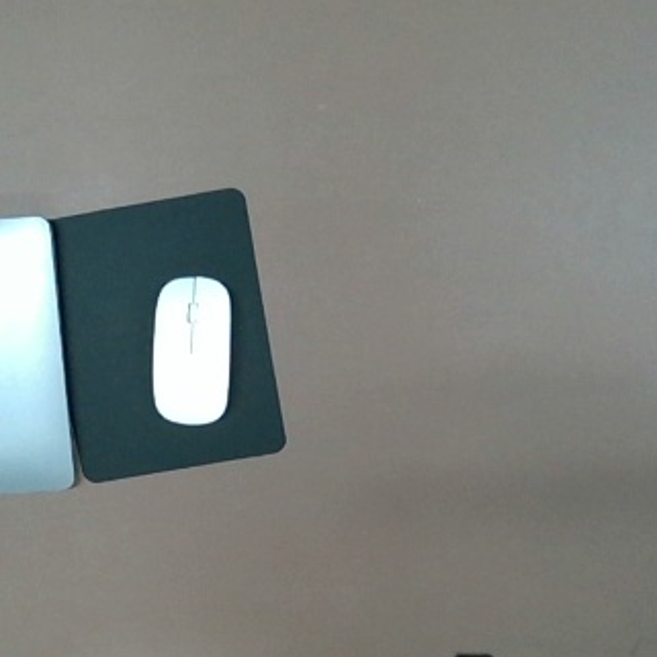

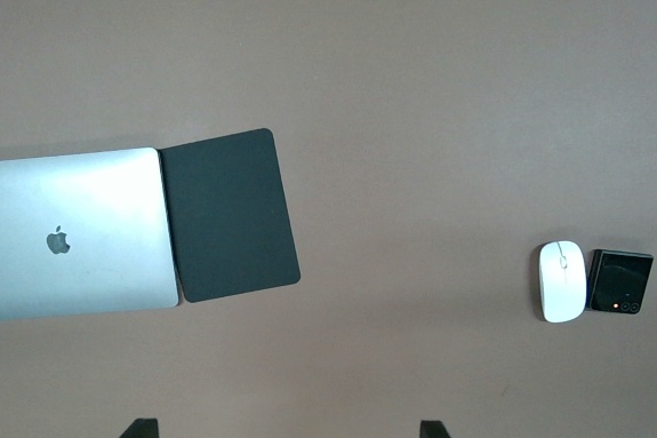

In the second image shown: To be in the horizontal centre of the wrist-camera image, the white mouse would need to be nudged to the left.
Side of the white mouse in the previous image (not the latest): left.
